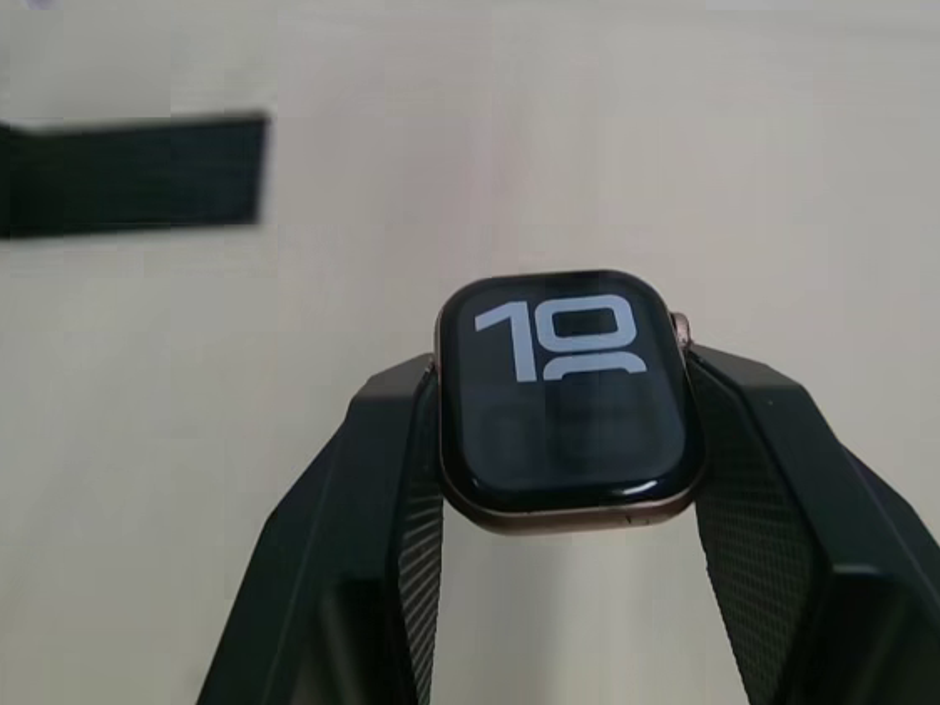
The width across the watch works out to 0.034 metres.
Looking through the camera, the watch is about 0.085 metres away.
